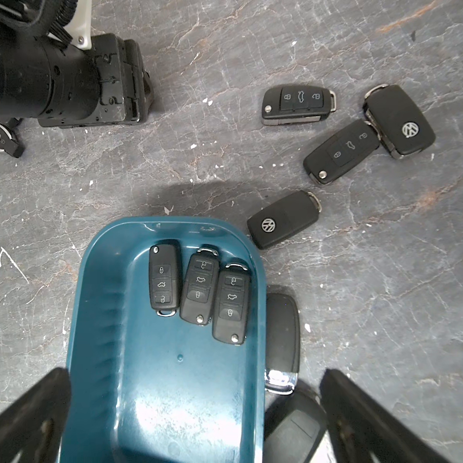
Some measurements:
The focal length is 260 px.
How far would the fingers have to move in a straight line to touch the storage box at (98, 328)? Round it.
Answer: 8 inches
How far would the fingers have to move in a straight line to touch the small round-headed key at (3, 141)? Round it.
Answer: 16 inches
